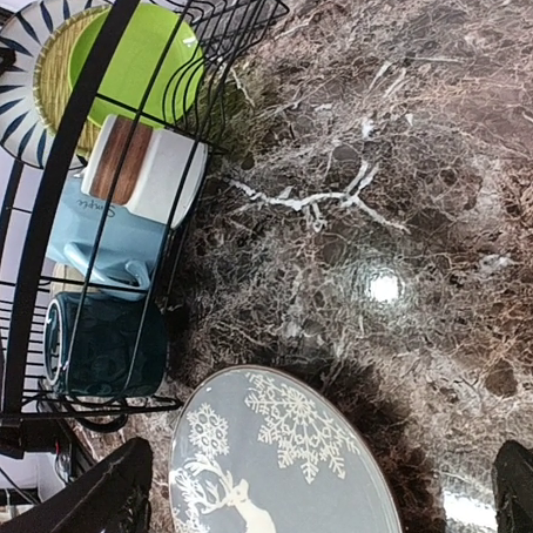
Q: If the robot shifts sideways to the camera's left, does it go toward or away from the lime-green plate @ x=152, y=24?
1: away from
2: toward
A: 2
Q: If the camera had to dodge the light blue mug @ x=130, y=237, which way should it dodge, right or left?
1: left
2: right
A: 2
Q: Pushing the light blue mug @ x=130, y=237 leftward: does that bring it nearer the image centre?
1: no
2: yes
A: 1
